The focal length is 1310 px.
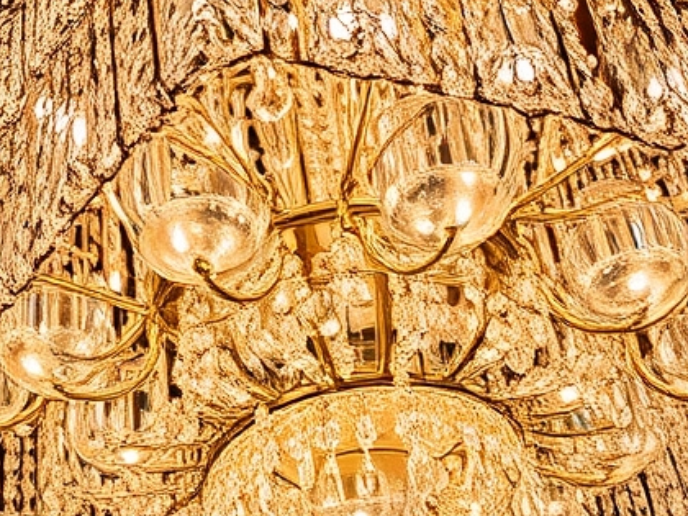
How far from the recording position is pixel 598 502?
3.85 m

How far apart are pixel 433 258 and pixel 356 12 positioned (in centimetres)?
59

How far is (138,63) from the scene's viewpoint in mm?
2454

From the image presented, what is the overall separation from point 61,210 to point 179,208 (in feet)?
0.78

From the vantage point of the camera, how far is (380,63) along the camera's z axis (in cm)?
238

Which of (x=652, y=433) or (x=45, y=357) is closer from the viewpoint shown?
(x=45, y=357)

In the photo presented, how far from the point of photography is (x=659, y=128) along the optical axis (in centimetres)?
264

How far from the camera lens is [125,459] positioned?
3.12m

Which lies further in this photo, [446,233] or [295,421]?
[295,421]

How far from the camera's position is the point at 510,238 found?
134 inches

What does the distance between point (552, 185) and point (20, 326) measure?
4.08ft

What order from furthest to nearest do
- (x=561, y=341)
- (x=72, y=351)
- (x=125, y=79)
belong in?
(x=561, y=341)
(x=72, y=351)
(x=125, y=79)

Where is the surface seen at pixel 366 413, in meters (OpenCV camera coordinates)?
(0.05, 0.37, 3.14)

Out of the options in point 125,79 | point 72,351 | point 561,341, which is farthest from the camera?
point 561,341

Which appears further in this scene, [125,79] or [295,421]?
[295,421]

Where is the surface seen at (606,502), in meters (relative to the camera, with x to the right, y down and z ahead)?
(0.73, 0.69, 3.78)

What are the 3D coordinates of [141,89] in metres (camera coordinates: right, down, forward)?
(-0.38, -0.31, 2.40)

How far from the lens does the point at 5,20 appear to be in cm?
339

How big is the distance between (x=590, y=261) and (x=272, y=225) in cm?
70

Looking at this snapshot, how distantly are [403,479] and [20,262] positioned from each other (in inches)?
43.6

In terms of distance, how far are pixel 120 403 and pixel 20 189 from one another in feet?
2.21

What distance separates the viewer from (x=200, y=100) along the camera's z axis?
2772mm

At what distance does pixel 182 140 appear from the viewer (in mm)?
2665
